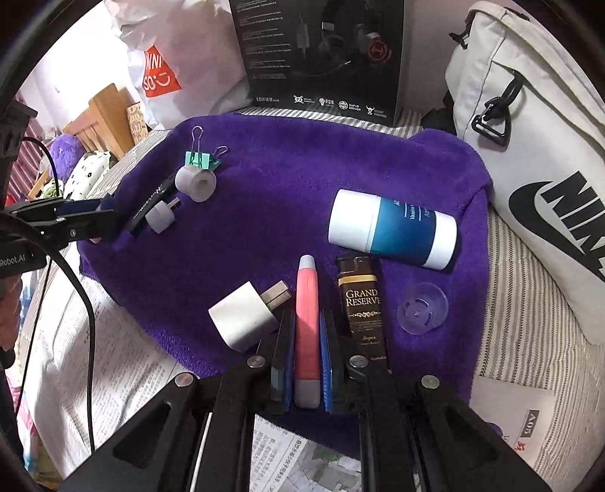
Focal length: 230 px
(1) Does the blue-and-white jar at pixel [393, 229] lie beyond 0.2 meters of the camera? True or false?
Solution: False.
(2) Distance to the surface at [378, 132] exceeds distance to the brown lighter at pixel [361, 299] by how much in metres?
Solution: 0.045
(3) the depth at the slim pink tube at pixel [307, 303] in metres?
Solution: 0.119
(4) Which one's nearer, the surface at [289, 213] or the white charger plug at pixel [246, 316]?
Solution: white charger plug at pixel [246, 316]
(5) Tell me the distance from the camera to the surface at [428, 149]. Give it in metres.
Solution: 0.156
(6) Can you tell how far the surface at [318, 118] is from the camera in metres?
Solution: 0.261
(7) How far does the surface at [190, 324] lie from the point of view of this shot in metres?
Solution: 0.136
